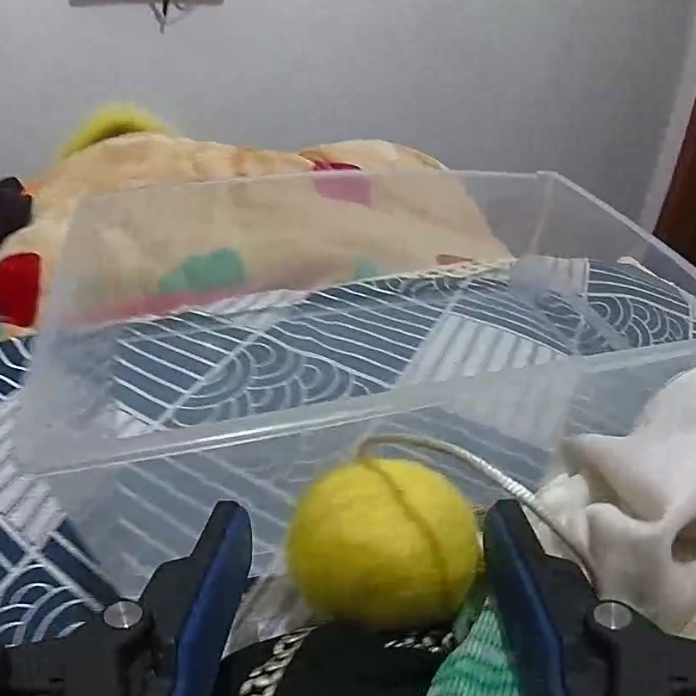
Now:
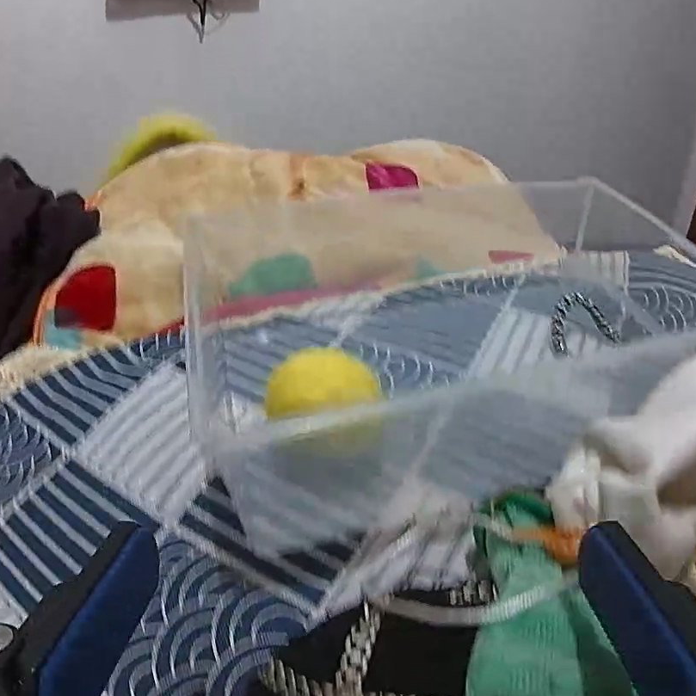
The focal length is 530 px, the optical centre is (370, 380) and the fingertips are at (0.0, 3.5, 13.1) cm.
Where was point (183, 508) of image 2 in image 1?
[47, 532]
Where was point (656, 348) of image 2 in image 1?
[619, 362]
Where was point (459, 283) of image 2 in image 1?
[395, 284]
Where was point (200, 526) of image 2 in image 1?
[64, 554]
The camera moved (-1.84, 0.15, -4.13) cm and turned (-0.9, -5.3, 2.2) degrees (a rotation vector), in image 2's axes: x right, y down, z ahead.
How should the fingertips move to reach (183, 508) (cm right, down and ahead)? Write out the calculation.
Same point in image 1: (47, 532)
Lens distortion: too large to triangulate
Depth ≈ 21.0 cm
Right of the camera ≈ -7.9 cm
Down from the camera ≈ 5.4 cm
Offset = (right, down, depth) − fingertips = (-7.9, 5.4, 21.0) − (0.0, 3.5, 13.1) = (-7.9, 1.9, 7.9) cm
If I closed now, would that point be between the fingertips? no
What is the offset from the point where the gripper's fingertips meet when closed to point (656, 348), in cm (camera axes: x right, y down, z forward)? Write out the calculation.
Same point in image 1: (619, 362)
Lens distortion: too large to triangulate
Depth ≈ 18.0 cm
Right of the camera ≈ 10.9 cm
Down from the camera ≈ -1.2 cm
Offset = (right, down, depth) − fingertips = (10.9, -1.2, 18.0) − (0.0, 3.5, 13.1) = (10.9, -4.7, 4.9) cm
If I closed now, would that point be between the fingertips? no
